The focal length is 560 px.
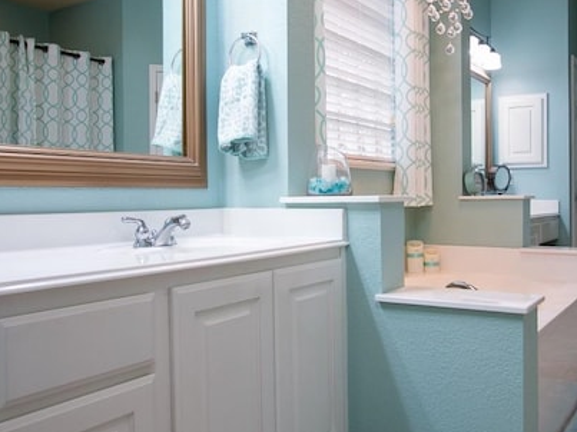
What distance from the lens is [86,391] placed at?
1.14m

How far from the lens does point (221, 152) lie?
2.23 metres

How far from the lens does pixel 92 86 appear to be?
1.83 m

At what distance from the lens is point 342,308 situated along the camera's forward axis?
1879mm

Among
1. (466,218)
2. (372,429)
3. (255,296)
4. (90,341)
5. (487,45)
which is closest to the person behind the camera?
(90,341)

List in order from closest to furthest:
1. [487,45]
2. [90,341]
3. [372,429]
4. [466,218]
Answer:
[90,341] < [372,429] < [466,218] < [487,45]

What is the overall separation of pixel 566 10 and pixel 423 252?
2740mm

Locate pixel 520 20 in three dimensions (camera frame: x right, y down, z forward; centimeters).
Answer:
(197, -167, 462)

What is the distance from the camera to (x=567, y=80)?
441 cm

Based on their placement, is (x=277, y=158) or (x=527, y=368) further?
(x=277, y=158)

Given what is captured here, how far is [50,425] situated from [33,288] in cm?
26

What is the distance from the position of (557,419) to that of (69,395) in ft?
5.88

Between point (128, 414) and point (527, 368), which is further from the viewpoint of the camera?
point (527, 368)

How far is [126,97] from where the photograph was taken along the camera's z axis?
6.37 ft

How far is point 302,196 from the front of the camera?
6.84 ft

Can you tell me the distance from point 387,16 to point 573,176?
8.17ft

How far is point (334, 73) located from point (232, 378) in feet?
5.25

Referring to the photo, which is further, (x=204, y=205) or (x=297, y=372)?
(x=204, y=205)

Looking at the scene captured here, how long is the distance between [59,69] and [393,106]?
5.88 feet

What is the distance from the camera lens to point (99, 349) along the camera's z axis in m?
1.15

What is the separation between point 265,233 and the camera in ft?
6.79

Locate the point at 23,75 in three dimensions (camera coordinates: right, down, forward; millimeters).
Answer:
(-746, -401, 1664)

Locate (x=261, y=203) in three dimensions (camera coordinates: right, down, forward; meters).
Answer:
(-0.10, -0.05, 2.13)
